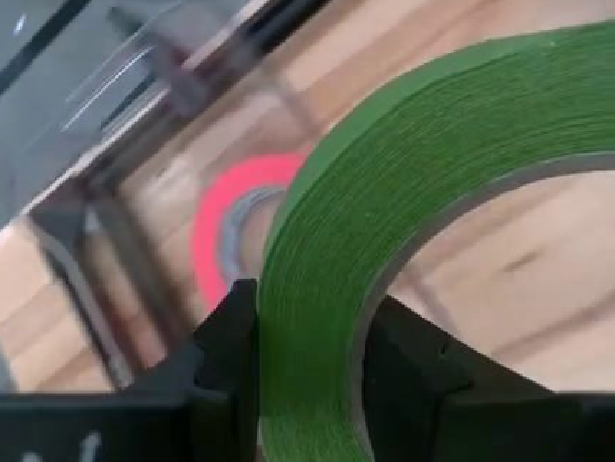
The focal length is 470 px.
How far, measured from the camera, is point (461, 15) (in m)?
0.287

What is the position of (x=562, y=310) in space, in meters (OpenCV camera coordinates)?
(0.141, 0.044, 0.272)

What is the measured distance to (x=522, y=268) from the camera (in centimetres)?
27.8

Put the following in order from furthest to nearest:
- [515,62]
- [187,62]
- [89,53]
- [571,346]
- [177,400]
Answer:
[89,53]
[187,62]
[571,346]
[515,62]
[177,400]

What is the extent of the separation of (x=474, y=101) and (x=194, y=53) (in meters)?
0.282

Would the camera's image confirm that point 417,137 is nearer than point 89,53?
Yes

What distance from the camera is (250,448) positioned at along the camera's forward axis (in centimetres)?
7.9

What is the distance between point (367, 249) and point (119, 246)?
29.8 cm

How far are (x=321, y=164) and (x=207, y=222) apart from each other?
0.765 ft

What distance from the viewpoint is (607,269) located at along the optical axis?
266mm

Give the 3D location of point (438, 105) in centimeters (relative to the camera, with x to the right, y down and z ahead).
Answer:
(2.1, -2.0, 7.7)

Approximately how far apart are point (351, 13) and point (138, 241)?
0.720ft

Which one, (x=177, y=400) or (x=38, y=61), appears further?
(x=38, y=61)

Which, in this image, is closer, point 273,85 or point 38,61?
point 273,85

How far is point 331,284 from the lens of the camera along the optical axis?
84mm

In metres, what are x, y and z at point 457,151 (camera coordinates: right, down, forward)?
(0.024, -0.013, 0.078)

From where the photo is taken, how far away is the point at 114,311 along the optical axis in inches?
13.55

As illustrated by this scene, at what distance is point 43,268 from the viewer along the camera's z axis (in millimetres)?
360

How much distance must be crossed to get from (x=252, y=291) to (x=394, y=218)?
0.116 feet

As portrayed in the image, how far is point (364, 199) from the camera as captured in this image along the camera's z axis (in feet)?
0.263

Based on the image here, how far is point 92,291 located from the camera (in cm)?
34.3

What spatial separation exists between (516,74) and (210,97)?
0.908 ft

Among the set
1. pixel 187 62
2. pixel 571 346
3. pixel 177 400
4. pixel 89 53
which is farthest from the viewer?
pixel 89 53
